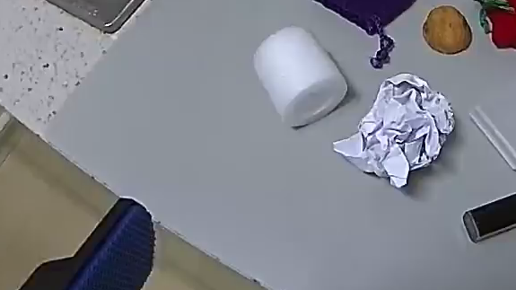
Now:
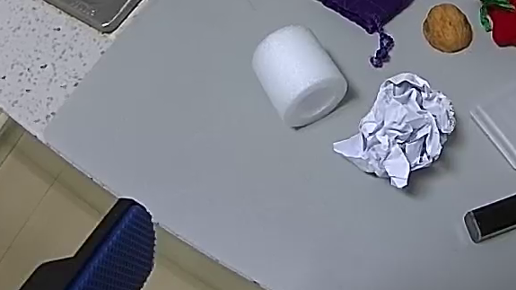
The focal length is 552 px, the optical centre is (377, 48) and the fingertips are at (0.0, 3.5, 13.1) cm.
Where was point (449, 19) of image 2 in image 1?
[448, 21]
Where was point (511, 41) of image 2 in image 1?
[510, 43]
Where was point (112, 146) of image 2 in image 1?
[114, 146]
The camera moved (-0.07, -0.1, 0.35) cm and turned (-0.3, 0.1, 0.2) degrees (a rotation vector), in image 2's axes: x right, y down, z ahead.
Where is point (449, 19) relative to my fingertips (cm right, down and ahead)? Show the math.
Same point in image 1: (448, 21)
Lens distortion: small
Without the rotation = (448, 21) rotated by (0.3, -0.1, -0.2) degrees = (447, 18)
Shift in x = 447 − 449 = -2 px, too small to triangulate
Estimated depth ≈ 36.6 cm
Right of the camera = (x − centre x) × depth / focal length = (449 − 377) × 36.6 / 552 = 4.8 cm
Down from the camera = (y − centre y) × depth / focal length = (19 − 48) × 36.6 / 552 = -1.9 cm
Offset = (right, down, depth) − fingertips = (4.8, -1.9, 36.6) − (0.0, 3.5, 13.1) = (4.8, -5.4, 23.5) cm
Between the fingers? no
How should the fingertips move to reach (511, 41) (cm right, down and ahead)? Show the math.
Same point in image 1: (510, 43)
Lens distortion: small
Without the rotation = (510, 43) rotated by (0.3, -0.1, -0.2) degrees = (509, 40)
Shift in x = 509 − 511 = -2 px, too small to triangulate
Estimated depth ≈ 36.5 cm
Right of the camera = (x − centre x) × depth / focal length = (511 − 377) × 36.5 / 552 = 8.9 cm
Down from the camera = (y − centre y) × depth / focal length = (41 − 48) × 36.5 / 552 = -0.5 cm
Offset = (right, down, depth) − fingertips = (8.9, -0.5, 36.5) − (0.0, 3.5, 13.1) = (8.9, -4.0, 23.4) cm
Between the fingers? no
